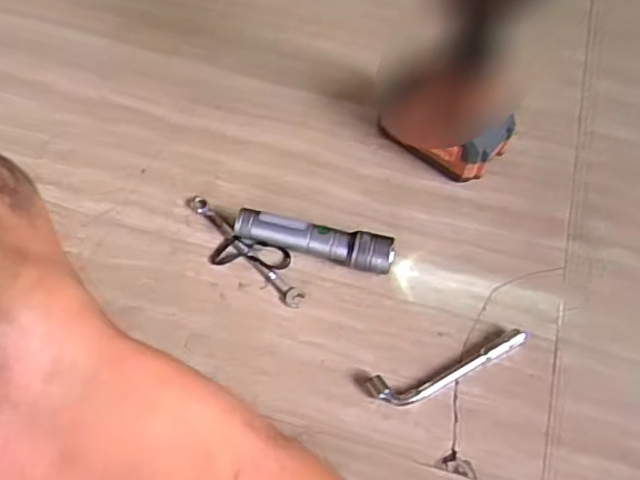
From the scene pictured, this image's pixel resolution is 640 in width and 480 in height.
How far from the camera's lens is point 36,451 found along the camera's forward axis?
159 millimetres

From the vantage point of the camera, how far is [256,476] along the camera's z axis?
17.3cm

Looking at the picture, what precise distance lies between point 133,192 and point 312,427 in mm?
296

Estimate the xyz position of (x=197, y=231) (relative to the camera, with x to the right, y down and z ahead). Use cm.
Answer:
(-11.8, -0.8, 65.5)

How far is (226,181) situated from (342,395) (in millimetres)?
246

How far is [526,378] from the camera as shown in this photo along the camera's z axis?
59.3 centimetres

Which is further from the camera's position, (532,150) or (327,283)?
(532,150)

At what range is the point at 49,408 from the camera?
160 mm

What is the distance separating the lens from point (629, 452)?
61.8 cm

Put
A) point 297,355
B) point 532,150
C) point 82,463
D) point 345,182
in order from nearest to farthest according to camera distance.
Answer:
point 82,463
point 297,355
point 345,182
point 532,150

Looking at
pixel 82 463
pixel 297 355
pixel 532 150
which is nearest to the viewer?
pixel 82 463

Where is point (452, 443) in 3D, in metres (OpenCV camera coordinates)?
(0.108, 0.166, 0.556)

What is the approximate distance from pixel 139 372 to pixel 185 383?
1.2 centimetres

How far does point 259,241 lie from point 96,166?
207mm

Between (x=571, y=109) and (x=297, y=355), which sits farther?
(x=571, y=109)

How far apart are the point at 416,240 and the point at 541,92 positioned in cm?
26.4

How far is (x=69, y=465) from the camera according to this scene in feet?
0.529

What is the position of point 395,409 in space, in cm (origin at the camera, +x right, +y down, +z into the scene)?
(6.2, 14.1, 56.6)

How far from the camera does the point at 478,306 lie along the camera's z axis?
61.8 centimetres

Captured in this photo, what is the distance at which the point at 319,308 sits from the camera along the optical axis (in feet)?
2.028

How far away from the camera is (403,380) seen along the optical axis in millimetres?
580

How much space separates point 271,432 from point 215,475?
0.020 m

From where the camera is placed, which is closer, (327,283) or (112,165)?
(327,283)
